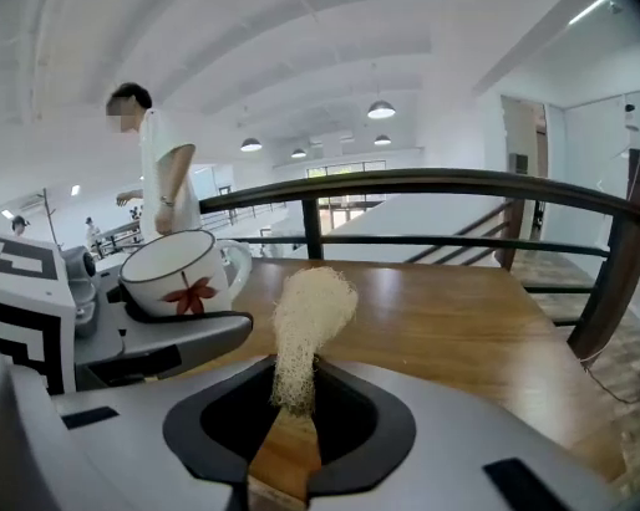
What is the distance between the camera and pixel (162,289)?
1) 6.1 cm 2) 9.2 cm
2) 9.2 cm
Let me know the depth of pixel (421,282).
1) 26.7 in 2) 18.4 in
2) 18.4 in
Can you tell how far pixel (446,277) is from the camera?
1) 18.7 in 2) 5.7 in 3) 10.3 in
1) 18.7 in
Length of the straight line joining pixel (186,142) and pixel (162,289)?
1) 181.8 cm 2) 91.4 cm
2) 91.4 cm
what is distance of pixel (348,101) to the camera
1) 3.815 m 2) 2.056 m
1) 3.815 m
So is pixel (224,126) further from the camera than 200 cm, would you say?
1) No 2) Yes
2) Yes
